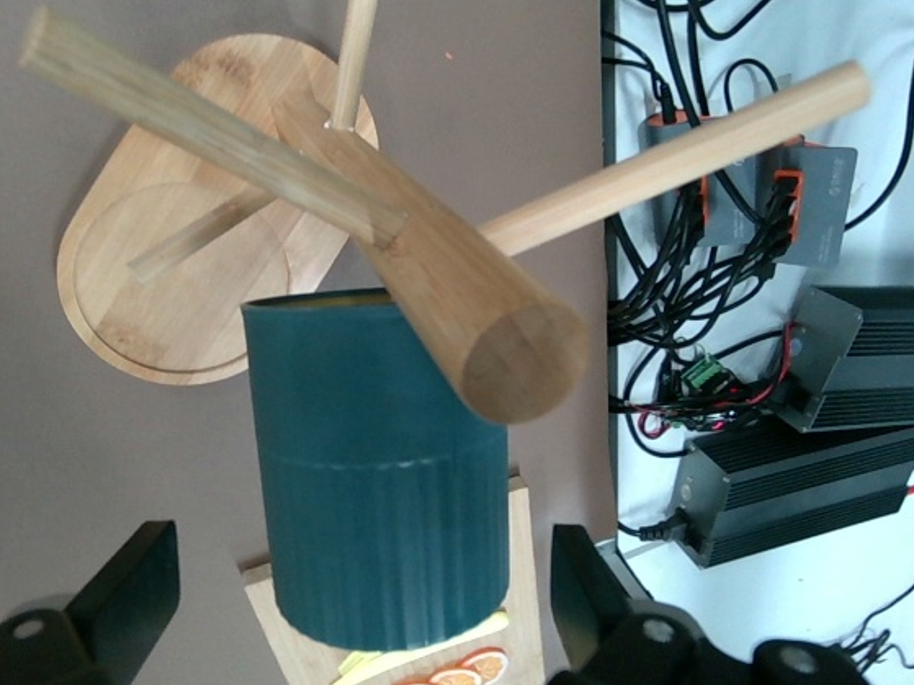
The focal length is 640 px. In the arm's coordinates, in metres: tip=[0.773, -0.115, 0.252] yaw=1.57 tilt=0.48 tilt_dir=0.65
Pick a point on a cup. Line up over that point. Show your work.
Cup: at (375, 476)
Going straight down, the gripper lands at: (362, 555)
Gap right in the picture: about 0.005 m
Gap up in the picture: about 0.022 m
Picture right, in the arm's axes = (cos(yaw), sin(yaw)) = (cos(1.57), sin(1.57)) = (0.001, 1.000)
Picture up, in the arm's axes = (-sin(yaw), cos(yaw)) = (-1.000, 0.001)
Move = gap right * picture right + gap up * picture up = 0.005 * (0.001, 1.000) + 0.022 * (-1.000, 0.001) = (-0.022, 0.005) m
Goal = tip + move = (0.773, -0.115) + (-0.022, 0.005) = (0.751, -0.110) m
Length of the move = sqrt((-0.022)^2 + 0.005^2) = 0.023 m
Already lined up (within 0.02 m)? 0.023 >= 0.02, so no
